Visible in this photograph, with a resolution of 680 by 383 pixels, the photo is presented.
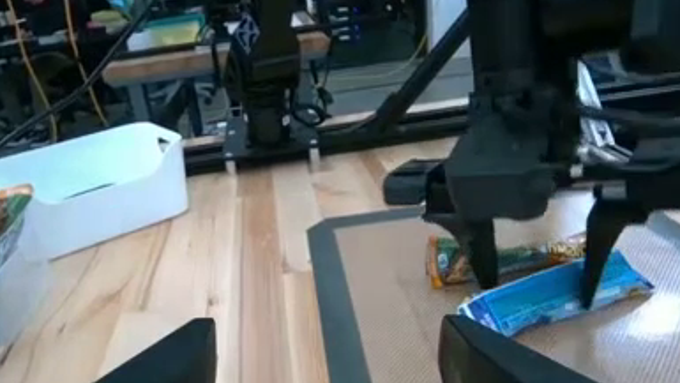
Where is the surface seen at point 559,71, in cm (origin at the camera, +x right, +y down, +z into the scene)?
(11.8, -6.4, 33.1)

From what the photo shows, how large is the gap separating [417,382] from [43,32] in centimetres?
404.1

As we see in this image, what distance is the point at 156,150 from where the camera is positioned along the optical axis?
67.2 centimetres

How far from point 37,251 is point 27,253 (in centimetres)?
2.9

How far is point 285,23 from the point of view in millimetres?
648

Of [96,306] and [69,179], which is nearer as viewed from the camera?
[96,306]

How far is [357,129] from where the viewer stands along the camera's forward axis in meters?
0.746

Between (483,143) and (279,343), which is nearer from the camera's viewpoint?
(483,143)

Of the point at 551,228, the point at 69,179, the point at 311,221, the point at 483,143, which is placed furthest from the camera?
the point at 69,179

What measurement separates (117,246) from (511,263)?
0.371 metres

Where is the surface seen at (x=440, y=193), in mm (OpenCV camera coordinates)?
(64, 2, 383)

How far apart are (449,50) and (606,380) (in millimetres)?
473

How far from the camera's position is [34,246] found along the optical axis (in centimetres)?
48.7

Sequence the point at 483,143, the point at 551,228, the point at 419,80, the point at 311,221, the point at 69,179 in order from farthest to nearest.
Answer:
the point at 419,80 > the point at 69,179 > the point at 311,221 > the point at 551,228 > the point at 483,143

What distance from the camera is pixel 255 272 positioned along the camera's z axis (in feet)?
1.557

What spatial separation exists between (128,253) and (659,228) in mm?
465

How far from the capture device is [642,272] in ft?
1.383

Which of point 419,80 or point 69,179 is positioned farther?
point 419,80

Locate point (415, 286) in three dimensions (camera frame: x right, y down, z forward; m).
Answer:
(0.056, 0.072, 0.430)

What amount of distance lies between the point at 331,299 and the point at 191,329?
33.5 cm

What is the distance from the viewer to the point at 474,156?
12.51 inches

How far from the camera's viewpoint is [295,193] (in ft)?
2.085

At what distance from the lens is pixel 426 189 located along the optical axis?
0.384 meters
